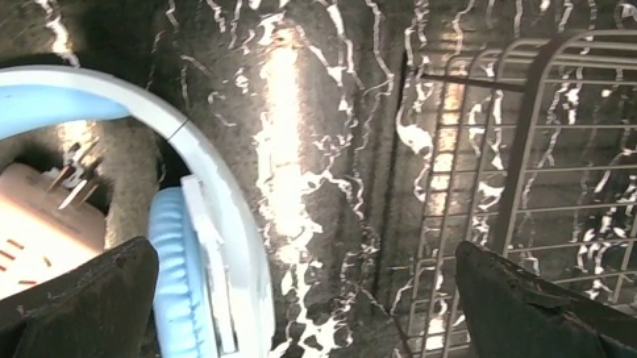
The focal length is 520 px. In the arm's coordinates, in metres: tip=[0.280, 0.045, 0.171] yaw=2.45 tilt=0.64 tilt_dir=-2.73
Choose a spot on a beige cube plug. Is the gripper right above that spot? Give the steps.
Beige cube plug: at (16, 241)
Where the gripper would land: (223, 137)
Error right in the picture ≈ -0.100 m
Error up in the picture ≈ -0.028 m
Picture right, in the arm's axes = (cos(yaw), sin(yaw)) = (cos(2.45), sin(2.45)) = (-0.770, 0.638)
Picture up, in the arm's axes = (-sin(yaw), cos(yaw)) = (-0.638, -0.770)
Move = error right × picture right + error up × picture up = -0.100 × (-0.770, 0.638) + (-0.028) × (-0.638, -0.770) = (0.095, -0.042) m
Target = tip + move = (0.280, 0.045) + (0.095, -0.042) = (0.375, 0.003) m
Length of the move = √(0.095² + (-0.042)²) = 0.104 m
Lined up (within 0.02 m)? 0.104 ≥ 0.02, so no
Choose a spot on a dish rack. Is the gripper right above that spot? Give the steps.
Dish rack: at (563, 169)
Where the gripper would land: (223, 137)
Error right in the picture ≈ 0.235 m
Error up in the picture ≈ -0.033 m
Picture right, in the arm's axes = (cos(yaw), sin(yaw)) = (cos(2.45), sin(2.45)) = (-0.770, 0.638)
Picture up, in the arm's axes = (-sin(yaw), cos(yaw)) = (-0.638, -0.770)
Move = error right × picture right + error up × picture up = 0.235 × (-0.770, 0.638) + (-0.033) × (-0.638, -0.770) = (-0.160, 0.175) m
Target = tip + move = (0.280, 0.045) + (-0.160, 0.175) = (0.120, 0.220) m
Length of the move = √((-0.160)² + 0.175²) = 0.237 m
Lined up (within 0.02 m)? 0.237 ≥ 0.02, so no
